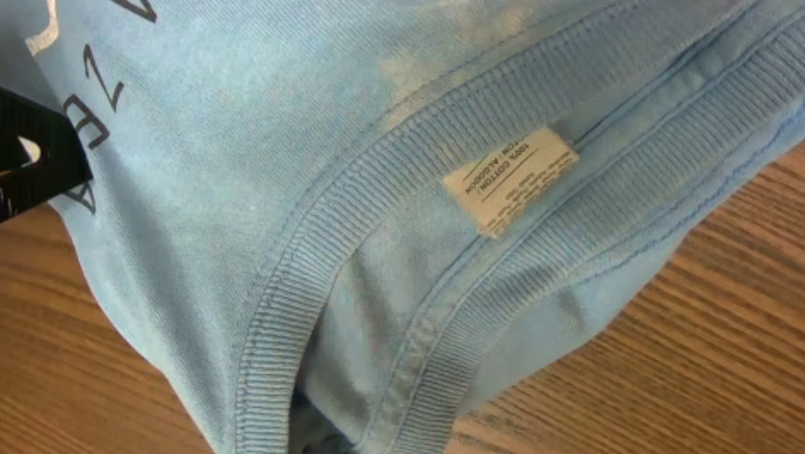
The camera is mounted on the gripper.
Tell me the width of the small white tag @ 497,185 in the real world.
1.5 centimeters.
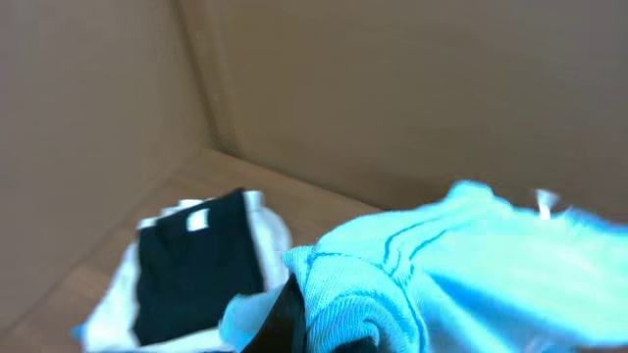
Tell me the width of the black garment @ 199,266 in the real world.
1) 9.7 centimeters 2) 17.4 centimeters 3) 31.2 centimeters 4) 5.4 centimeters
2) 17.4 centimeters
